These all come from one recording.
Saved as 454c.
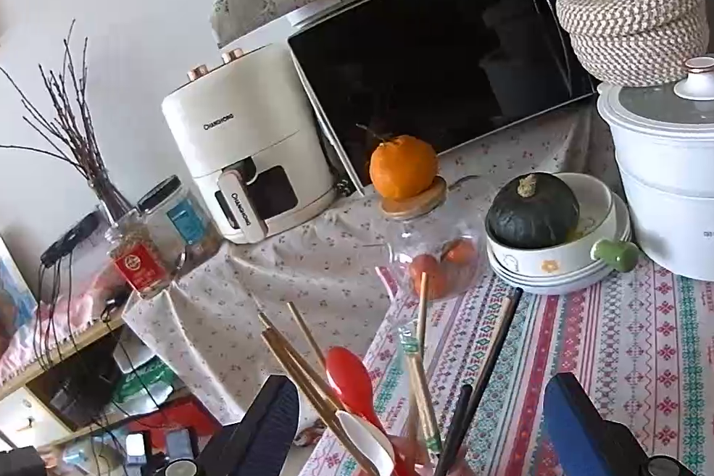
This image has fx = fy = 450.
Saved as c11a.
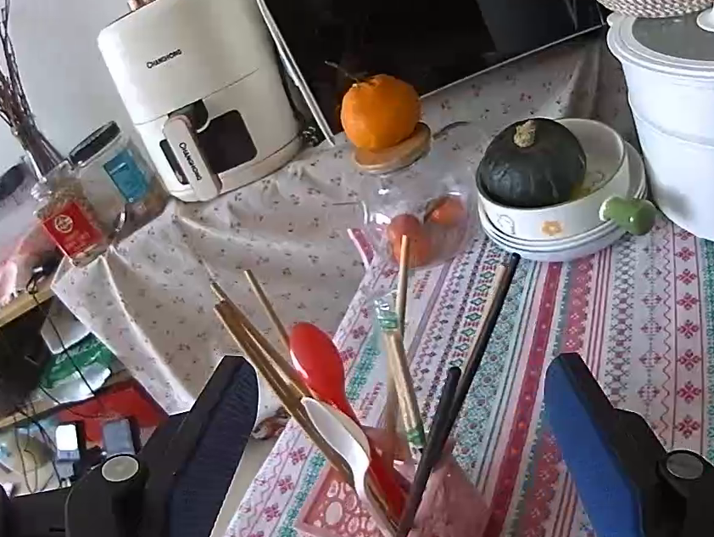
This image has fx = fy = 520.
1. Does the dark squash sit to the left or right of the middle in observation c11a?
right
